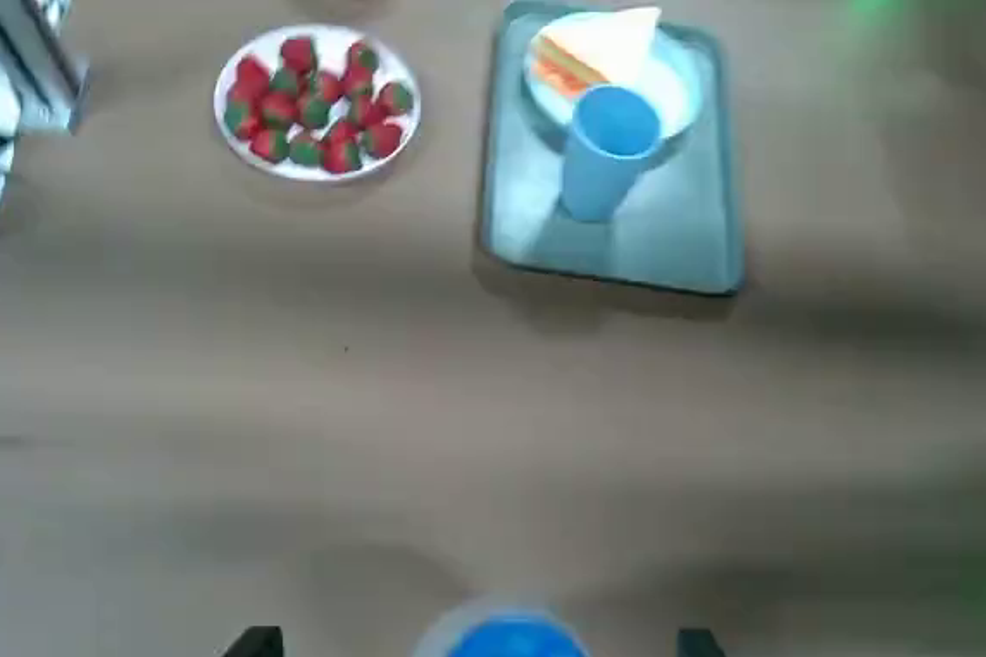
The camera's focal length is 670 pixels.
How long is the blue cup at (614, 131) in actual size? Approx. 11.2 cm.
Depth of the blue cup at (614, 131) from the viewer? Approx. 59.8 cm.
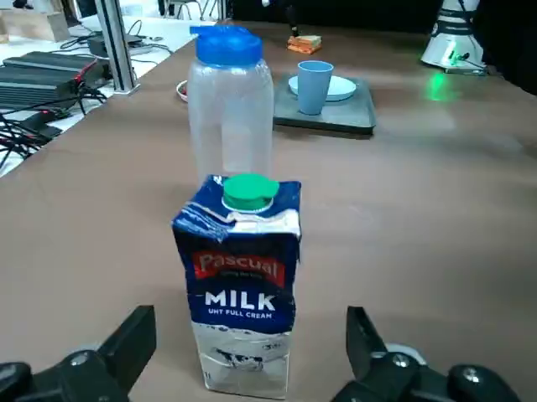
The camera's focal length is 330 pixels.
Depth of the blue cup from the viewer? Approx. 69.8 cm.
